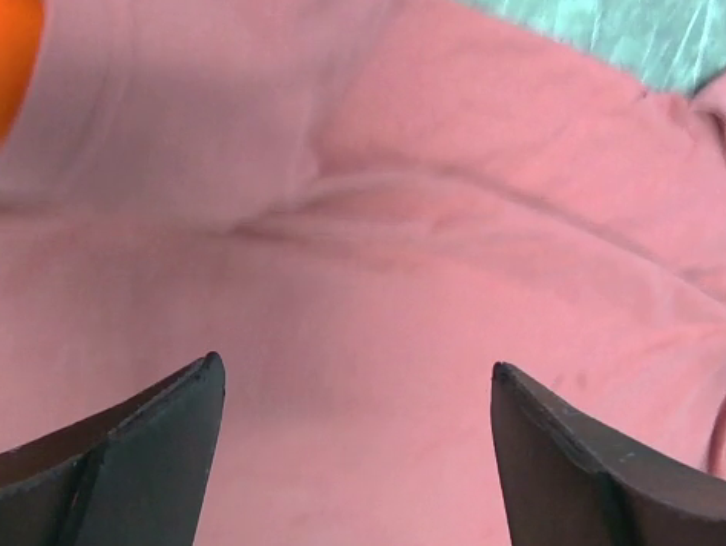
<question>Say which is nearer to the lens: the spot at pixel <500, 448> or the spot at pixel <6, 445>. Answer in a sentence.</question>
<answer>Between the spot at pixel <500, 448> and the spot at pixel <6, 445>, the one more in the foreground is the spot at pixel <500, 448>.</answer>
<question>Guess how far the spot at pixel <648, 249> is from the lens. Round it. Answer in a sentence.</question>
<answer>The z-distance from the camera to the spot at pixel <648, 249> is 39 centimeters.</answer>
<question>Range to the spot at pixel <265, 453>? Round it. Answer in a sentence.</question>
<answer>In this image, the depth of the spot at pixel <265, 453> is roughly 29 centimeters.</answer>
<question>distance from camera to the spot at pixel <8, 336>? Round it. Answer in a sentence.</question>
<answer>The camera sees the spot at pixel <8, 336> at a depth of 23 centimeters.</answer>
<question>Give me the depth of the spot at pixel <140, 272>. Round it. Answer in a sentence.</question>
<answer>The z-distance from the camera to the spot at pixel <140, 272> is 24 centimeters.</answer>
